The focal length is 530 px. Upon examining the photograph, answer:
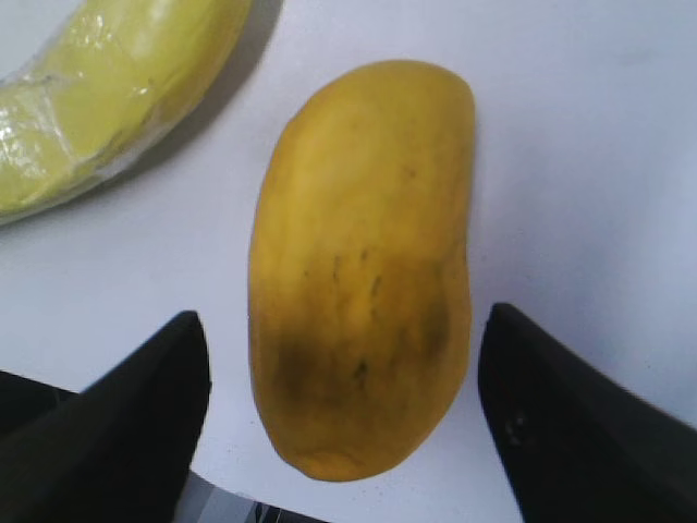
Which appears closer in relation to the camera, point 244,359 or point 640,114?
point 640,114

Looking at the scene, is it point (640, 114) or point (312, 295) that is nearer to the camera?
point (312, 295)

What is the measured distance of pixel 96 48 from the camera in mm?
120

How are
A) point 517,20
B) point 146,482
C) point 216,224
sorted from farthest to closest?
point 216,224
point 517,20
point 146,482

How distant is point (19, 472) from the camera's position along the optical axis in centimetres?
6.4

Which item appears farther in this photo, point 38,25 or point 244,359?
point 244,359

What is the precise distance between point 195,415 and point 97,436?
4.1 centimetres

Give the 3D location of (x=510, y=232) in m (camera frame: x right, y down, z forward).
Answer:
(0.045, -0.003, 0.151)

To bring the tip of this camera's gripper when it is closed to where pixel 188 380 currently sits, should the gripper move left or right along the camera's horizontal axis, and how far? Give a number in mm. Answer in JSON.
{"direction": "left", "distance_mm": 31}

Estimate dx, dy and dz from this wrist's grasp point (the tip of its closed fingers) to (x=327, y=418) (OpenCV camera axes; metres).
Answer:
(-0.004, 0.015, 0.000)

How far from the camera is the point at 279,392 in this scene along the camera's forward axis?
0.403ft

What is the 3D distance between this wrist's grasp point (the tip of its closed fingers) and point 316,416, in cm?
1.6

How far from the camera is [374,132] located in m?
0.11

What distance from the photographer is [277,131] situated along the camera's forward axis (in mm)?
150

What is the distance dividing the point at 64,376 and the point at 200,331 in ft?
0.32

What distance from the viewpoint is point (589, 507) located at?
7.5 centimetres

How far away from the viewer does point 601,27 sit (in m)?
0.13

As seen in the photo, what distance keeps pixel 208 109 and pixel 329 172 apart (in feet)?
0.19

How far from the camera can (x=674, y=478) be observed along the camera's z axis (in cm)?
6.2

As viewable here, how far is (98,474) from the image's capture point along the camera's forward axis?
0.07 metres

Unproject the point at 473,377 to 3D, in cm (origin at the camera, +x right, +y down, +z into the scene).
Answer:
(3.8, 4.2, 16.7)

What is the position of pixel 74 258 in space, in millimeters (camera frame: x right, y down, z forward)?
(-87, 5, 170)

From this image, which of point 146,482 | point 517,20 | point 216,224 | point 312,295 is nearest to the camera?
point 146,482

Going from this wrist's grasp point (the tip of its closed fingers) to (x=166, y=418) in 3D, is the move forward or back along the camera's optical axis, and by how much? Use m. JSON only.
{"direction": "back", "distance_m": 0.025}

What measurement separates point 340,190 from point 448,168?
2.3cm

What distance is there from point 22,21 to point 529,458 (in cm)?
16.6

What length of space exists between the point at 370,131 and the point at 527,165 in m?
0.06
